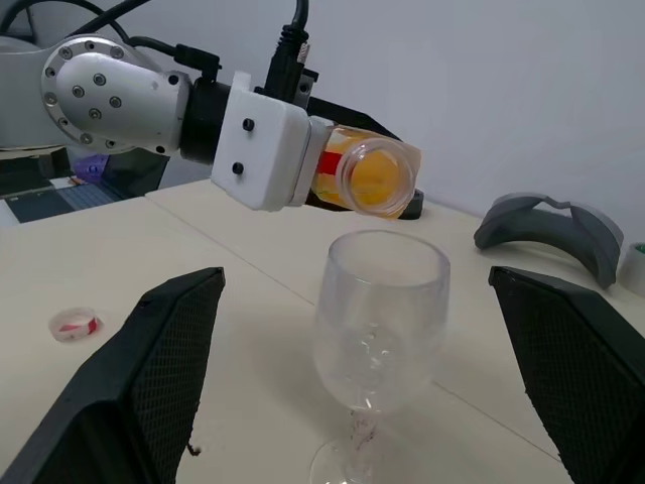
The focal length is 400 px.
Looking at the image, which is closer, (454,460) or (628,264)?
(454,460)

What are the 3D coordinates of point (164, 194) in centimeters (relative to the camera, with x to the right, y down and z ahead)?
(-28.7, -8.9, 72.2)

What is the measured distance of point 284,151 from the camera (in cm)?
17.2

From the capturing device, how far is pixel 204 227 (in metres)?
0.60

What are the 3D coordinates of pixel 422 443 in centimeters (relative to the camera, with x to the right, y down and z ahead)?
(7.6, 15.0, 29.6)

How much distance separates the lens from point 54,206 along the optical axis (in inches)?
35.60

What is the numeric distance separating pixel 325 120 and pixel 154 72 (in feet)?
0.32

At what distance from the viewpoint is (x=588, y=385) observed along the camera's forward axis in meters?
0.07

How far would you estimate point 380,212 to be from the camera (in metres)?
0.20

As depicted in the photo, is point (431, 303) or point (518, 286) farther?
point (431, 303)

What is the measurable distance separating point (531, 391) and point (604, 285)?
1.662ft

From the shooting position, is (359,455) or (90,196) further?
(90,196)

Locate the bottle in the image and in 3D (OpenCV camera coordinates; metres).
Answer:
[367, 176], at (0.022, -0.031, 0.186)

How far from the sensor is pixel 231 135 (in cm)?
18.5

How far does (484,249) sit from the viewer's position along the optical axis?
580mm

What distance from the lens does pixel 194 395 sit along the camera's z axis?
0.08m

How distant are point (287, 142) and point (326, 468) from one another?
8.85 inches
